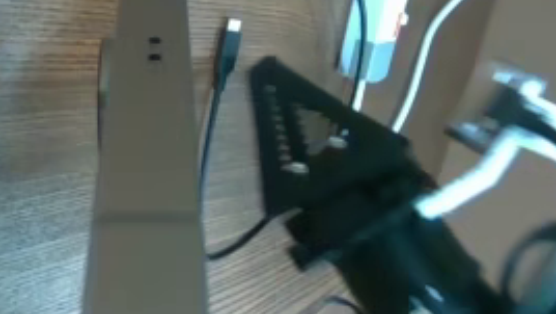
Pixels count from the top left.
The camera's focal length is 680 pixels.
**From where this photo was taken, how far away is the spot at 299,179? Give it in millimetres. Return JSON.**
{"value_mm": 314}

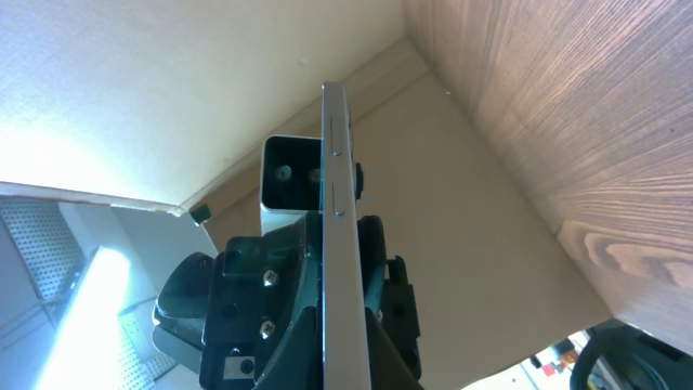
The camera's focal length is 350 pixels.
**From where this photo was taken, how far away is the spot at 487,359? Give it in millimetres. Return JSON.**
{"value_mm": 781}

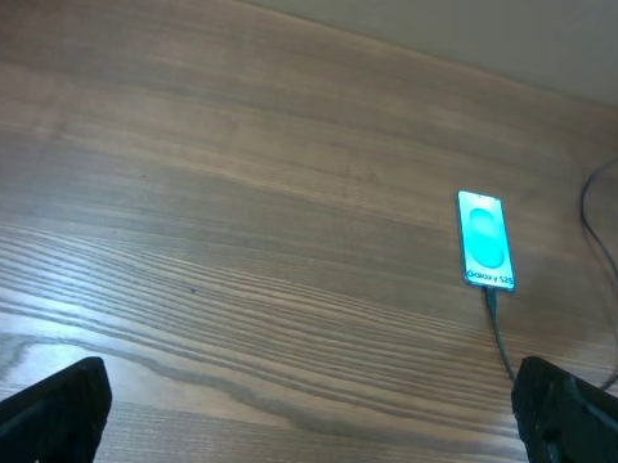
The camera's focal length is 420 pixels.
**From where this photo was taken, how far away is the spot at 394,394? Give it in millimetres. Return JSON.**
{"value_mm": 435}

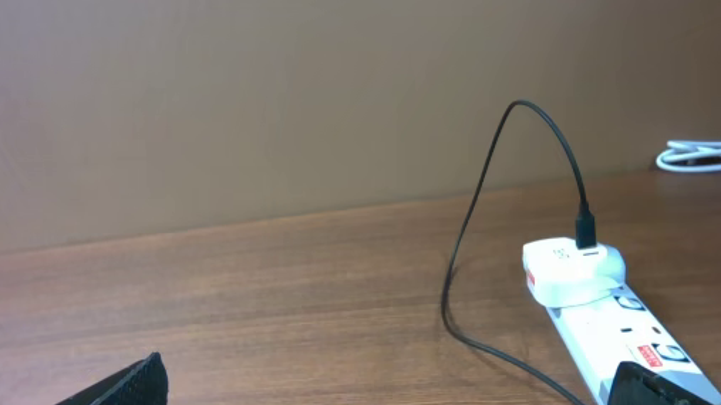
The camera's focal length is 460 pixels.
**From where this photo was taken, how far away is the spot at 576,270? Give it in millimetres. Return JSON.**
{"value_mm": 324}

